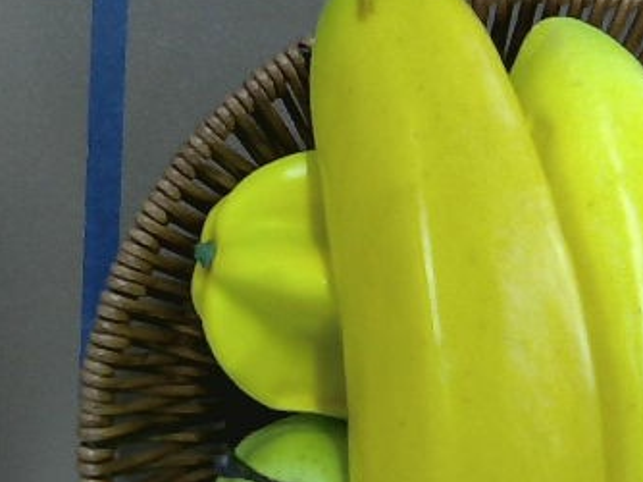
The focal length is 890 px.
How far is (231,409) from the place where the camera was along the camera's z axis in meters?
0.243

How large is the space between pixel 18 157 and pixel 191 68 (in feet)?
0.181

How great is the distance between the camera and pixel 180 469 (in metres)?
0.233

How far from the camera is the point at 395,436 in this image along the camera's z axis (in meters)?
0.148

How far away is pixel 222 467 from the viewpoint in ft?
0.624

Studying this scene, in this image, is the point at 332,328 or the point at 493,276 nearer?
the point at 493,276

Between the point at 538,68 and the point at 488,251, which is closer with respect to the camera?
the point at 488,251

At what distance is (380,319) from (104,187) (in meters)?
0.123

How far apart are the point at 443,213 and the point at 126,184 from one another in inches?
4.93

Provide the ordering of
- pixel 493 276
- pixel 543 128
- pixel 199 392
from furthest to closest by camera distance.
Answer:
pixel 199 392 > pixel 543 128 > pixel 493 276

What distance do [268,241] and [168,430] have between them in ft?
0.223

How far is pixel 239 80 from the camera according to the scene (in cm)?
25.6

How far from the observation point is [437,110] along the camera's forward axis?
0.526 ft

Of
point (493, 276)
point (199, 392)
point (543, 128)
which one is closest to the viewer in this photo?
point (493, 276)

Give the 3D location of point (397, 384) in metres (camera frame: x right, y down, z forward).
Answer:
(0.013, 0.024, 0.149)

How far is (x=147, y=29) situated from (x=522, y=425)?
162 millimetres

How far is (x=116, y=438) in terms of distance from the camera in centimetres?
21.3

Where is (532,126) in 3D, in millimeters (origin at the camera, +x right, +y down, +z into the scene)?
(40, -22, 174)

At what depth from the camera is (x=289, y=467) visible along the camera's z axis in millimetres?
185

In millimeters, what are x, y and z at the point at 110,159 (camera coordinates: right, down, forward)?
(-60, -23, 250)

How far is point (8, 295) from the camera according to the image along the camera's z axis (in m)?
0.245

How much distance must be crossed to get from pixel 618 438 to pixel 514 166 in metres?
0.049

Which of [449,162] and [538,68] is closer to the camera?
[449,162]
